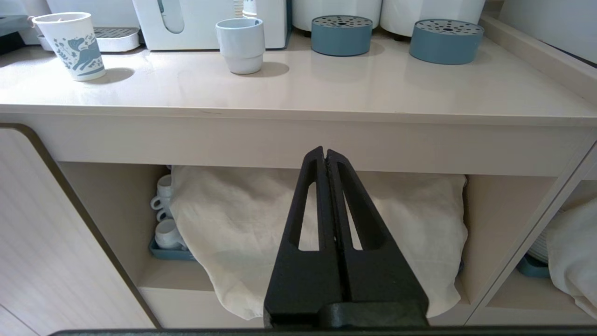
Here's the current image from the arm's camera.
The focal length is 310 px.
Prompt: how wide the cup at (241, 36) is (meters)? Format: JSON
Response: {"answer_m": 0.071}

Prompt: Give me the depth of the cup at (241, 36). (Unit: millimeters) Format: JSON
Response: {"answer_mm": 462}

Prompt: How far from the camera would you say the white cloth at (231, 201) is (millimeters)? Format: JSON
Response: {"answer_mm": 721}

